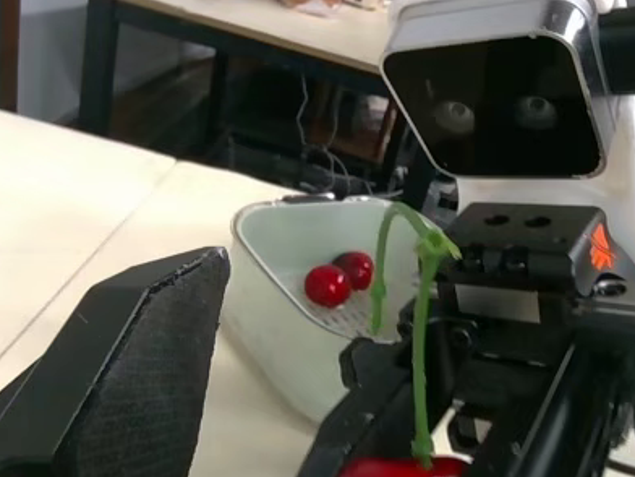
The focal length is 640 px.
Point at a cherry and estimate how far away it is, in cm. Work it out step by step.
Location: (328, 286)
Opposite edges: (305, 286), (350, 286)
Span in pixels = 350 − 305 = 45 px
Physical span ≈ 3.0 cm
Depth = focal length × physical span / span in pixels = 640 × 3.0 / 45 = 42.7 cm
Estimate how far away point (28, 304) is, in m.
0.385
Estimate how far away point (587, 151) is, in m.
0.134
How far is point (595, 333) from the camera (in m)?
0.132
